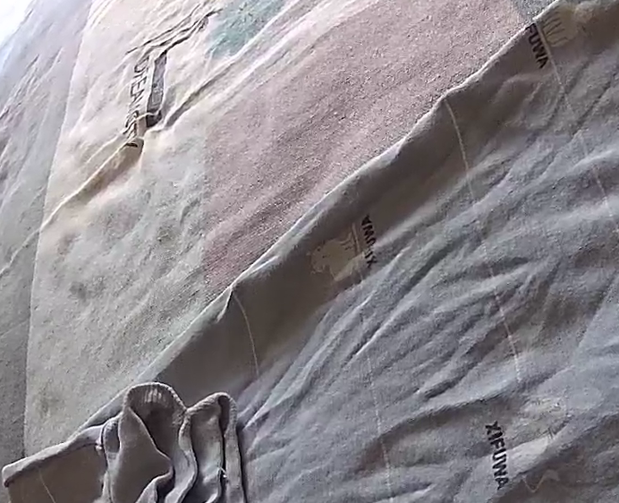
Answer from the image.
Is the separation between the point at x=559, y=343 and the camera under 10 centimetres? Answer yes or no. no
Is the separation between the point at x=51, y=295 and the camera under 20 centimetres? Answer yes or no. no
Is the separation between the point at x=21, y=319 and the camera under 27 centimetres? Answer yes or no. no
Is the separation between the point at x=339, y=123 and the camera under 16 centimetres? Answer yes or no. no
